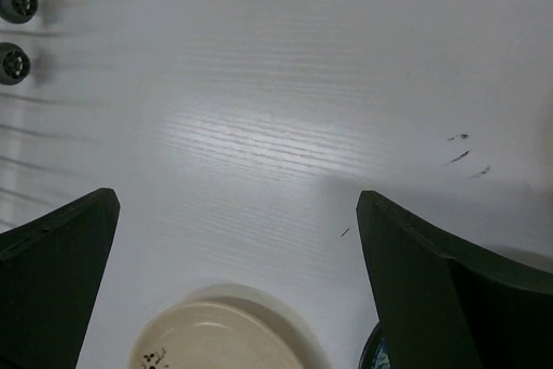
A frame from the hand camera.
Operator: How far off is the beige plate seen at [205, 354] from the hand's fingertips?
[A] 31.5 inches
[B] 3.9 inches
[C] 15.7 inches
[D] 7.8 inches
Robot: [D]
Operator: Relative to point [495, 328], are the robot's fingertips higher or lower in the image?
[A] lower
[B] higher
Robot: [B]
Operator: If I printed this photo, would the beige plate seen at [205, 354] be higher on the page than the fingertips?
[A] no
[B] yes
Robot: [A]
